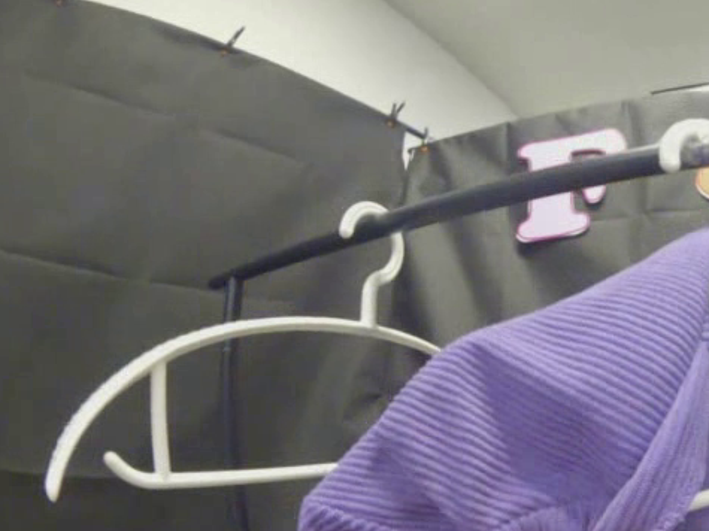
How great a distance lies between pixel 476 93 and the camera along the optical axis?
2.61 m

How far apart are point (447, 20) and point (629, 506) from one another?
2792 millimetres

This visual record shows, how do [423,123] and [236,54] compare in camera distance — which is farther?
[423,123]

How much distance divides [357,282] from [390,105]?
0.77m

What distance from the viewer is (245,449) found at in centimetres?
90.2

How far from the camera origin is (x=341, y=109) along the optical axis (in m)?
1.42

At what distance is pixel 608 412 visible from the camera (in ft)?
0.37

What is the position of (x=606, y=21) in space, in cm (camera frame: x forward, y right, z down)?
(201.8, 115.6, -156.4)

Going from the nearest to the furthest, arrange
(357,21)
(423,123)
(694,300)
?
(694,300) → (423,123) → (357,21)

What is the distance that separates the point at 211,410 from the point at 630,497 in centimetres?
91.6

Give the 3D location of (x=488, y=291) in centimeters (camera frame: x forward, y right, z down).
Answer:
(107.8, 31.2, 6.9)

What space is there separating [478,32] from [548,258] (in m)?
2.04

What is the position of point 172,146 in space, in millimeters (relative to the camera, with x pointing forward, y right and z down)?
(1029, -451, -307)

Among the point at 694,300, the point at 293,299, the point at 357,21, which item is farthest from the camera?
the point at 357,21

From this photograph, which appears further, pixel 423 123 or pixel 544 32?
pixel 544 32

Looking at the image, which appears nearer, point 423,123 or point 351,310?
point 351,310

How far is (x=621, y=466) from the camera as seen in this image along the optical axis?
0.11 metres

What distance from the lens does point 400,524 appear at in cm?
13.5

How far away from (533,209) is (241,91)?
86.0 centimetres

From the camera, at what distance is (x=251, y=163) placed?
116.3 cm

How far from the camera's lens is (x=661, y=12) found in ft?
5.92

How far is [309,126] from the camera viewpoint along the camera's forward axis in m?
1.32

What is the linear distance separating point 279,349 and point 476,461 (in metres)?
0.94
